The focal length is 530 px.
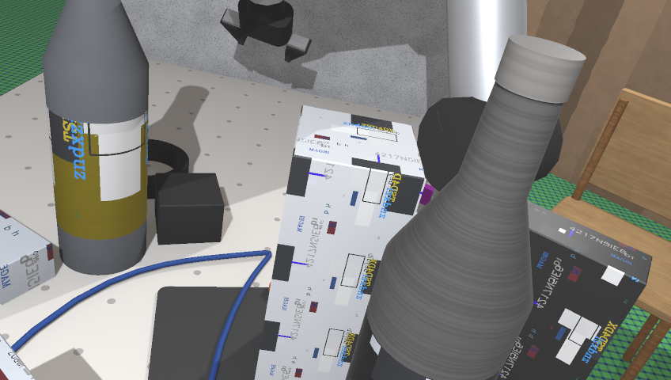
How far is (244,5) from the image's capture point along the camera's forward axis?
70.0cm

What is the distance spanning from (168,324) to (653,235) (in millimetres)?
1695

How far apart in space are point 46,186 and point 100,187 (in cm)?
18.7

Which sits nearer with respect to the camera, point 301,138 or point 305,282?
point 301,138

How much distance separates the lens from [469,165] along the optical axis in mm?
230

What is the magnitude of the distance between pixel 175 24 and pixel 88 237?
56.6 cm

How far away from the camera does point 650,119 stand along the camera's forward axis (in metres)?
1.60

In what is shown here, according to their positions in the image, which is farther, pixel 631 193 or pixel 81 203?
pixel 631 193

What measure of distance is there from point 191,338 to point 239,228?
0.16 meters

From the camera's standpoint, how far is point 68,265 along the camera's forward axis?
47.9 centimetres

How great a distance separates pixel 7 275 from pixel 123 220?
0.10 metres

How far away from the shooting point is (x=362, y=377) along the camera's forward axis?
11.13 inches

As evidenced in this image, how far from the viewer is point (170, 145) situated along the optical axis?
25.80 inches

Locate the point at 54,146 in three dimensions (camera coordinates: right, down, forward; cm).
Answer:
(-22.1, -3.5, 42.1)

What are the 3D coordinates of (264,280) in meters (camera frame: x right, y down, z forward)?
(-0.068, 0.087, 0.515)

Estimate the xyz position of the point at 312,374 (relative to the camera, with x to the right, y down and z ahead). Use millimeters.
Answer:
(-16, 129, 376)

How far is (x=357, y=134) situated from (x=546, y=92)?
14.2cm

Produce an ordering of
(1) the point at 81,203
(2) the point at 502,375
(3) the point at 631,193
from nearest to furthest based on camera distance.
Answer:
1. (2) the point at 502,375
2. (1) the point at 81,203
3. (3) the point at 631,193

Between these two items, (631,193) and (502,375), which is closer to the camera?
(502,375)

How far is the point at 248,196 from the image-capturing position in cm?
63.5

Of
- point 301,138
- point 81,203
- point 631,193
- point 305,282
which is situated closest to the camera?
point 301,138

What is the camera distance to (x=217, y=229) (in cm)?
54.1

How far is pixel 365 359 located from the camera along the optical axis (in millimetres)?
279
